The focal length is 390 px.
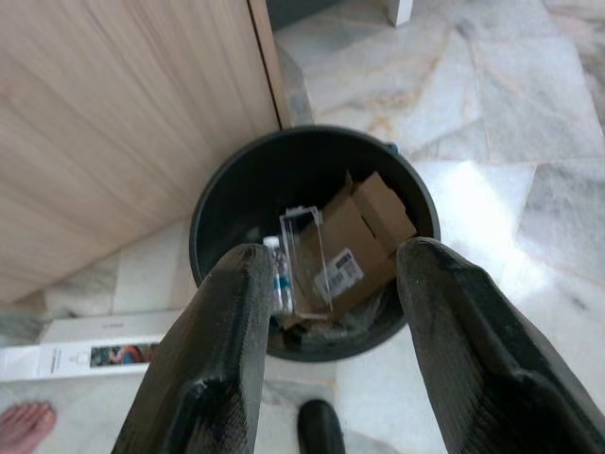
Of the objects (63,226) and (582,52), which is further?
(582,52)

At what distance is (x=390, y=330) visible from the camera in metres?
0.401

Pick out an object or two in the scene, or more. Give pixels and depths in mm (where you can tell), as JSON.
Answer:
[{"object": "clear plastic case", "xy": [304, 258]}, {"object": "brown cardboard box", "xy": [364, 222], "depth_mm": 541}, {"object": "bin", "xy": [213, 202], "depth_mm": 483}, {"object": "white flat box", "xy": [95, 345], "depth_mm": 668}]

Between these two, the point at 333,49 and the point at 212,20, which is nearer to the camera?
the point at 212,20

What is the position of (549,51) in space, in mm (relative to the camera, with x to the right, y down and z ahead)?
(532, -386, 831)

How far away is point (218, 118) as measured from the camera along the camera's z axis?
19.51 inches

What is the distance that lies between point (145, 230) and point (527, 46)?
34.80 inches

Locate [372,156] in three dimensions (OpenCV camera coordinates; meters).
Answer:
(0.085, -0.091, 0.491)

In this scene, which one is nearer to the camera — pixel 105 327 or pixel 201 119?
pixel 201 119

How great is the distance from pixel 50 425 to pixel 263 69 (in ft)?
2.253

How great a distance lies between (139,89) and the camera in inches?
15.89

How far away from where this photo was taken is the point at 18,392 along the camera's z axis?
0.680m

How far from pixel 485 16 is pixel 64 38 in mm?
888

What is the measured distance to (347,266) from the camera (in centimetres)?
57.7

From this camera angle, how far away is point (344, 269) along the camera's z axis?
0.582 m

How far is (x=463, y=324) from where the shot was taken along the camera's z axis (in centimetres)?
6.4

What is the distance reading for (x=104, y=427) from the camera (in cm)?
65.3

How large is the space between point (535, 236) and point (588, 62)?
0.432m
